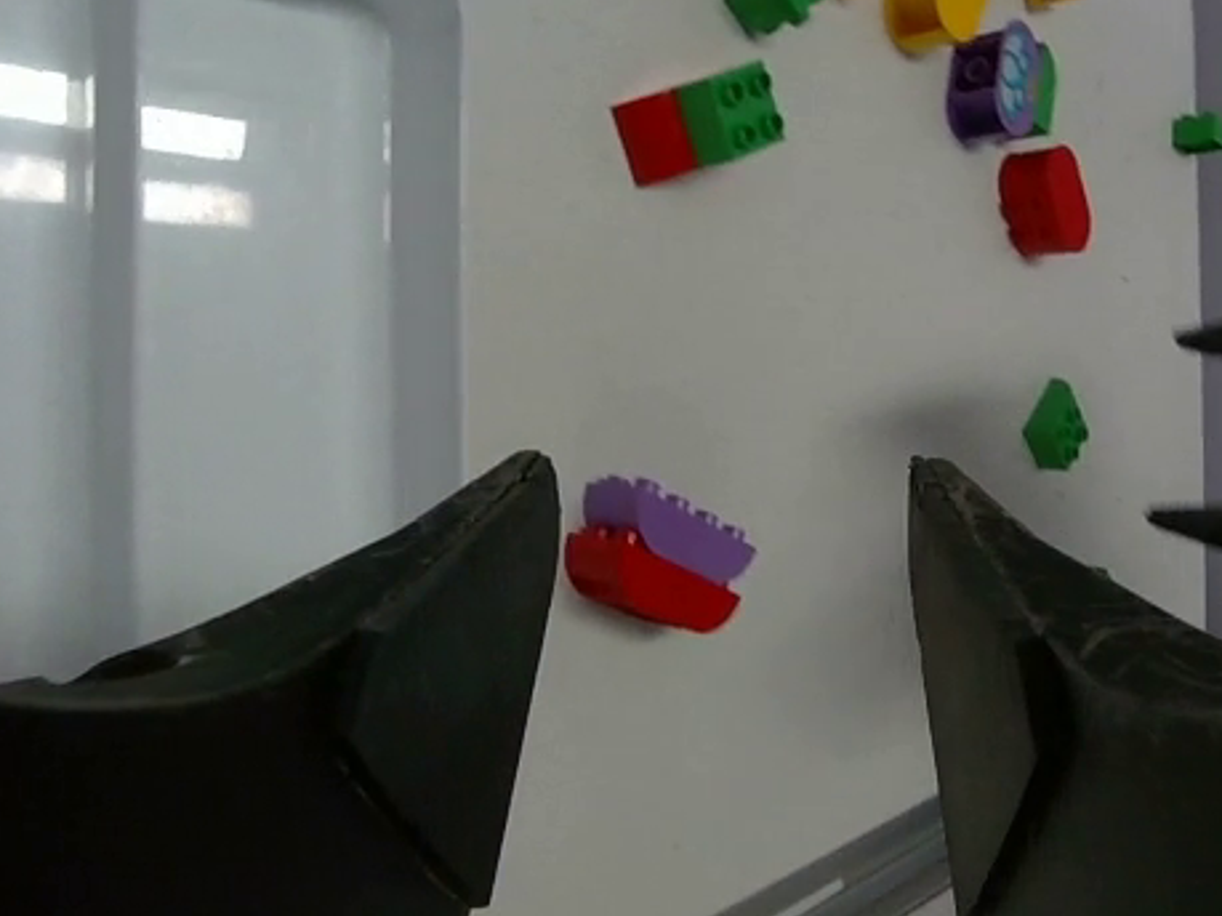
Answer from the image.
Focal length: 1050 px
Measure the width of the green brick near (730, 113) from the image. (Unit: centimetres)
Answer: I'd say 3 centimetres.
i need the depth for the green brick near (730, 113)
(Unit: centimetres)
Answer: Around 39 centimetres.
